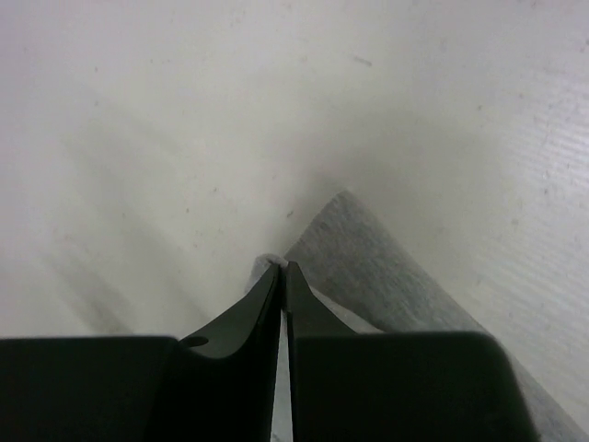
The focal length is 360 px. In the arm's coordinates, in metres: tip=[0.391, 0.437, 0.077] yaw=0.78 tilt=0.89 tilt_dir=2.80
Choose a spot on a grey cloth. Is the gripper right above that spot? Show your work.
Grey cloth: at (356, 269)
Where the gripper would land: (332, 252)
Gap right in the picture ~ 0.013 m
Gap up in the picture ~ -0.008 m
Picture right, in the arm's axes = (cos(yaw), sin(yaw)) = (cos(0.78), sin(0.78)) = (0.711, 0.703)
Picture up, in the arm's axes = (-sin(yaw), cos(yaw)) = (-0.703, 0.711)
Move = gap right * picture right + gap up * picture up = 0.013 * (0.711, 0.703) + (-0.008) * (-0.703, 0.711) = (0.015, 0.003) m
Goal = tip + move = (0.391, 0.437) + (0.015, 0.003) = (0.406, 0.440) m
Distance to move = sqrt(0.015**2 + 0.003**2) = 0.015 m
Lined up (within 0.02 m)? 0.015 < 0.02, so yes
